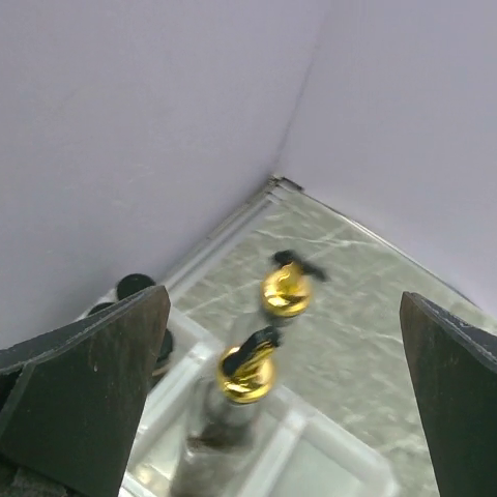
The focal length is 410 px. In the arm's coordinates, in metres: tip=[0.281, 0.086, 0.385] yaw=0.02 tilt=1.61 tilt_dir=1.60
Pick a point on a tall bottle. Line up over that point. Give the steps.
Tall bottle: at (229, 396)
Where the gripper would land: (197, 455)
Gap right in the picture ≈ 0.002 m
Gap up in the picture ≈ 0.007 m
Picture right, in the arm's axes = (cos(yaw), sin(yaw)) = (cos(0.02), sin(0.02)) = (1.000, 0.020)
Picture up, in the arm's axes = (-sin(yaw), cos(yaw)) = (-0.020, 1.000)
Move = gap right × picture right + gap up × picture up = 0.002 × (1.000, 0.020) + 0.007 × (-0.020, 1.000) = (0.002, 0.007) m
Target = tip + move = (0.281, 0.086) + (0.002, 0.007) = (0.283, 0.093) m
Length of the move = √(0.002² + 0.007²) = 0.007 m
Lined up before the move (within 0.02 m)? 0.007 < 0.02, so yes
